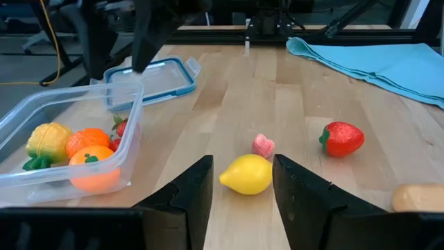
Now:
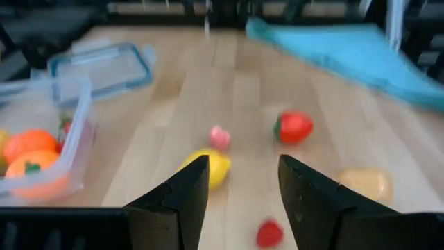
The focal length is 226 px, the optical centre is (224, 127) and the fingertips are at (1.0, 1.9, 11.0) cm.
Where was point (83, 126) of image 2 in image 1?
[135, 126]
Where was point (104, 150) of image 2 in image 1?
[150, 151]
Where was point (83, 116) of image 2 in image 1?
[136, 117]
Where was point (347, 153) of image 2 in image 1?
[402, 169]
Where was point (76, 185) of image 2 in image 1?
[125, 182]
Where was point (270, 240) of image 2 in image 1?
out of view
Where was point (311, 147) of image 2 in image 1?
[362, 160]
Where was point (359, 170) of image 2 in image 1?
[425, 187]
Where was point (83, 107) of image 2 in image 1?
[137, 108]
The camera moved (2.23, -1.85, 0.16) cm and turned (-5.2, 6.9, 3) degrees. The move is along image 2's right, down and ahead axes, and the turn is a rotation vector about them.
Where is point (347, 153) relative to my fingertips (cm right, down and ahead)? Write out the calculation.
Match in image 1: (402, 169)
Lens distortion: small, but there's too little parallax to triangulate reliably
Estimated depth ~ 29.5 cm
Right of the camera ~ 16.3 cm
Down from the camera ~ 3.5 cm
Offset = (right, down, depth) - fingertips = (16.3, 3.5, 29.5) - (1.0, 1.9, 11.0) = (15.3, 1.6, 18.5) cm
Would closing now pinch that exact spot? no
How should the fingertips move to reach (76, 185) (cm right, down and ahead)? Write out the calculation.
Match in image 1: (125, 182)
Lens distortion: small
With the camera's turn undone = (125, 182) rotated by (5.2, -6.9, -3) degrees = (96, 169)
Shift in x = 96 - 76 = 20 px
Pixels from centre = 96 - 224 = -128 px
Depth = (focal length * move right - pixels from centre * move ahead) / shift = (226 * 2.23 - (-128) * 0.16) / 20 = (503.98 - (-20.48)) / 20 = 524.46 / 20 = 26.2 cm
Right of the camera ~ -17.4 cm
Down from the camera ~ 6.9 cm
Offset = (right, down, depth) - fingertips = (-17.4, 6.9, 26.2) - (1.0, 1.9, 11.0) = (-18.4, 5.0, 15.2) cm
Would closing now pinch that exact spot? no
